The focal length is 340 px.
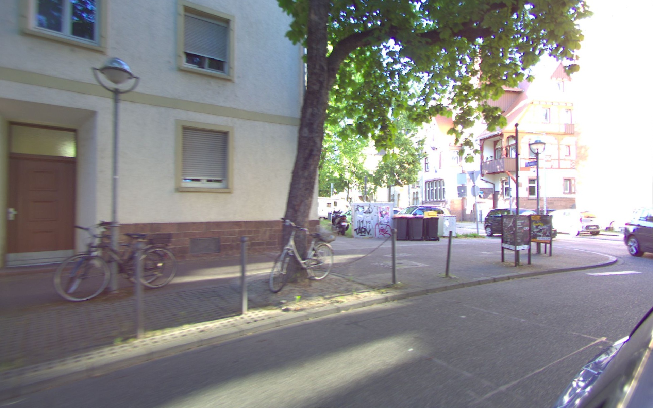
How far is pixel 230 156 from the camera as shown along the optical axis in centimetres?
938

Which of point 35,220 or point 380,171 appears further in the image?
point 380,171

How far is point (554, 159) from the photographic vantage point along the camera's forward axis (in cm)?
3412

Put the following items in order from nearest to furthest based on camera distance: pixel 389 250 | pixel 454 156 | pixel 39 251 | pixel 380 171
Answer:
1. pixel 39 251
2. pixel 389 250
3. pixel 380 171
4. pixel 454 156

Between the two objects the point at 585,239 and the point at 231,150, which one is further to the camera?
the point at 585,239

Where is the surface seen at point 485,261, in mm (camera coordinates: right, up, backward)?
(4256, -1545, -8791)

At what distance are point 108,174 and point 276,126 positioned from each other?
4.51 meters

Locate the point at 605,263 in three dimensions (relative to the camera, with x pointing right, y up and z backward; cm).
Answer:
(760, -163, -904)

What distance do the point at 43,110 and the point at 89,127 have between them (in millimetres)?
856

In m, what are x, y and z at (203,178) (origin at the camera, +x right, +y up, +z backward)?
(-3.21, 0.56, -9.16)

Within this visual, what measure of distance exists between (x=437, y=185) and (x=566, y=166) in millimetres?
13331

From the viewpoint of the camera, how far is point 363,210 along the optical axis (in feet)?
52.8

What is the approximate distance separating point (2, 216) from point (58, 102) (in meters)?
2.57

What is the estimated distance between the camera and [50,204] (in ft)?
25.3

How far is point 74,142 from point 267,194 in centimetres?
481

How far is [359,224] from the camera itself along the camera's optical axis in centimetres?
1601

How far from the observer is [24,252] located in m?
7.40

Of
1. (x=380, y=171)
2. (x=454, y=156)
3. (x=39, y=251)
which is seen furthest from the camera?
(x=454, y=156)

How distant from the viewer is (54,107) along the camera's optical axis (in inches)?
286

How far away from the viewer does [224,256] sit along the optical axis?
29.5ft

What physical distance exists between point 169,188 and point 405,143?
22.7 m

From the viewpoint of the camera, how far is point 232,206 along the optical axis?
9.37 m

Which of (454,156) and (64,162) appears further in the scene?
(454,156)
